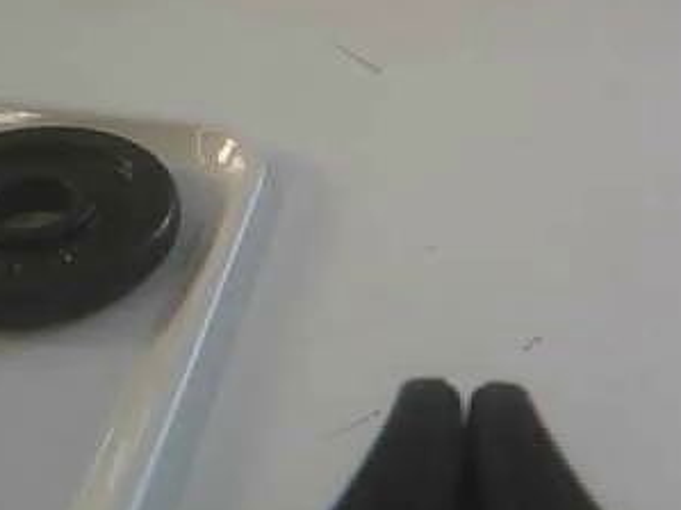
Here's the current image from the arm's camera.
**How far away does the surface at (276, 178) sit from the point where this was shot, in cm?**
42.0cm.

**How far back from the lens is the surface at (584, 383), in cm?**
The surface at (584, 383) sits about 34.2cm away.

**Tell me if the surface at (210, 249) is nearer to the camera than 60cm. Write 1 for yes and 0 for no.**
1

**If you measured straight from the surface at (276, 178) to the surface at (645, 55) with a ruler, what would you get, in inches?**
I'd say 7.5in.

